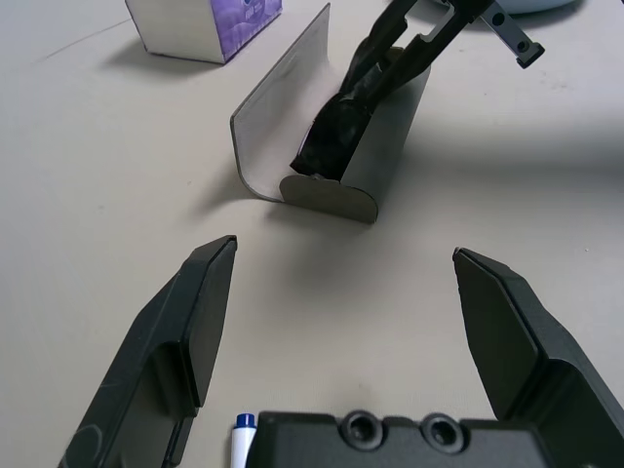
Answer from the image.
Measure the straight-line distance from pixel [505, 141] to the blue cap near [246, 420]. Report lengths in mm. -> 233 mm
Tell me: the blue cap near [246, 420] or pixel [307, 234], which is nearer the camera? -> The blue cap near [246, 420]
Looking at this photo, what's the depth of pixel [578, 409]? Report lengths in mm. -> 72 mm
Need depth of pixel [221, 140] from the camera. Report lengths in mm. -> 288 mm
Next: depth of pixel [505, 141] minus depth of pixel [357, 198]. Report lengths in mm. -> 53 mm
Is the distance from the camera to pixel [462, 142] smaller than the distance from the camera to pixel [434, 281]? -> No
